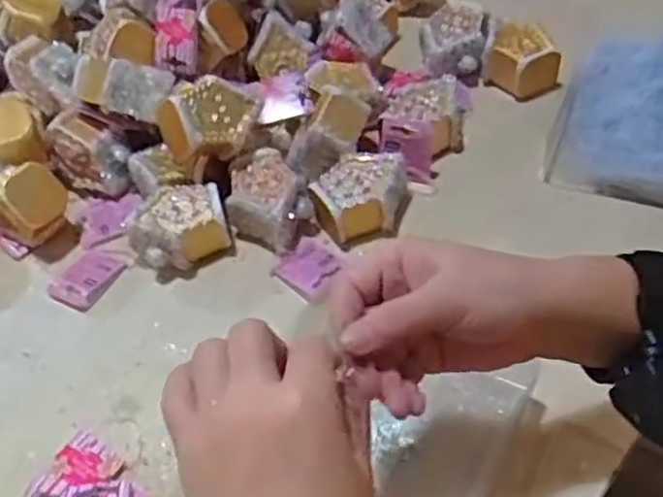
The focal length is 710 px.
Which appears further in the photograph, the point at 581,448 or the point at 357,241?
the point at 357,241

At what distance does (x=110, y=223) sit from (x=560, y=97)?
1.479ft

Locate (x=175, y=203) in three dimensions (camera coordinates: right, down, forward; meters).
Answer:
(-0.133, -0.039, 0.607)

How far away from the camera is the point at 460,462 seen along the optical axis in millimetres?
478

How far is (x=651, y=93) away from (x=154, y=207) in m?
0.468

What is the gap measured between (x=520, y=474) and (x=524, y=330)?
0.150m

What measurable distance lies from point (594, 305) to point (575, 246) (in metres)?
0.275

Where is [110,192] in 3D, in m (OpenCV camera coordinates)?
(-0.209, -0.053, 0.673)

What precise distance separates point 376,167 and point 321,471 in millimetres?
380

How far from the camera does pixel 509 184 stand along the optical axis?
2.107 ft

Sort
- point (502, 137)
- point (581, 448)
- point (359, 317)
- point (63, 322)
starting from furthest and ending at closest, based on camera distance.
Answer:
point (502, 137), point (63, 322), point (581, 448), point (359, 317)

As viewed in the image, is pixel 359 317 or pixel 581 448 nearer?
pixel 359 317

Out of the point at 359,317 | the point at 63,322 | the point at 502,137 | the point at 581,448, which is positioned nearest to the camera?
the point at 359,317

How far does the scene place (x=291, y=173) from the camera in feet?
2.024

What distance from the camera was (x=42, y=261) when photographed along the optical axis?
646mm

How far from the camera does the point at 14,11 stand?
69.3 cm

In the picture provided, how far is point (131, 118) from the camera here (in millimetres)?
652

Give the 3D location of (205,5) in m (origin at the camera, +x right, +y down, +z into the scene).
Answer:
(-0.120, -0.232, 0.677)

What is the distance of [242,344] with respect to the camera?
308 millimetres

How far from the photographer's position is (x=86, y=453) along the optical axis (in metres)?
0.504

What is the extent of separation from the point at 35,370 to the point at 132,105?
0.791 ft

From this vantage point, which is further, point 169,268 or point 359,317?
point 169,268

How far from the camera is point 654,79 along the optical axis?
26.73 inches
